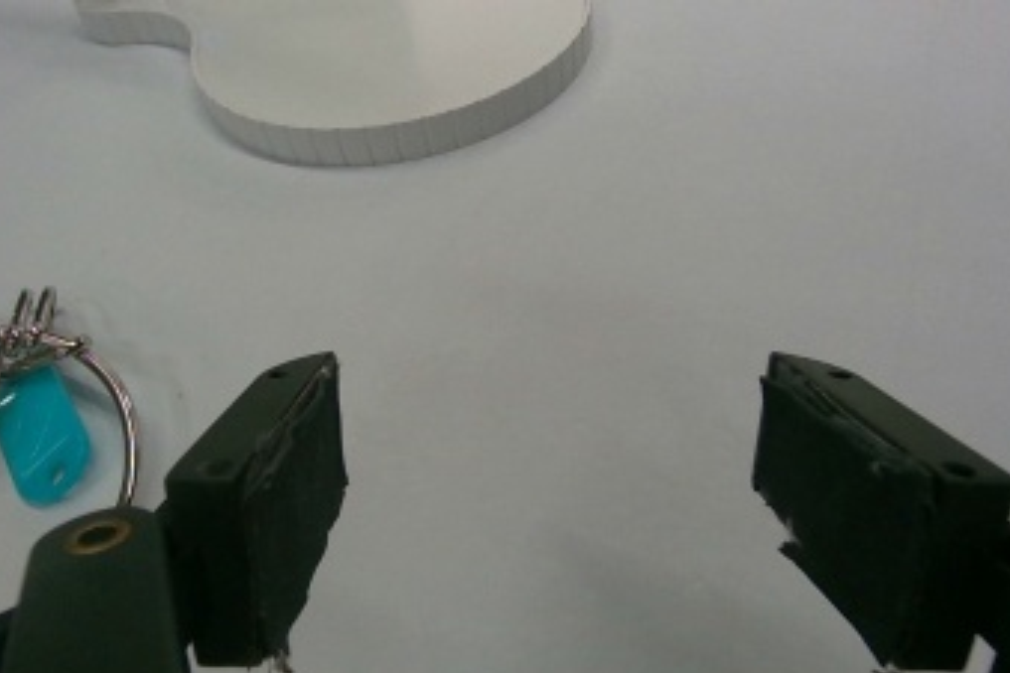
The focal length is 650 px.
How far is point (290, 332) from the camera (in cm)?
18.9
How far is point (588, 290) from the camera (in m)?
0.188
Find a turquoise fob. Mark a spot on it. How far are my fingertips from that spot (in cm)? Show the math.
Where the fingertips would meet: pixel (544, 406), depth ≈ 11.2 cm
Turquoise fob: pixel (40, 433), depth ≈ 16.8 cm
Ahead = object depth − fingertip depth = 16.8 − 11.2 = 5.6 cm
Right of the fingertips ≈ -12.8 cm
Down from the fingertips ≈ 1.1 cm
Straight-line distance = √(ahead² + right² + down²) = √(5.6² + (-12.8)² + 1.1²) = 14.0 cm
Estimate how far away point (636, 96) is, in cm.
24.1
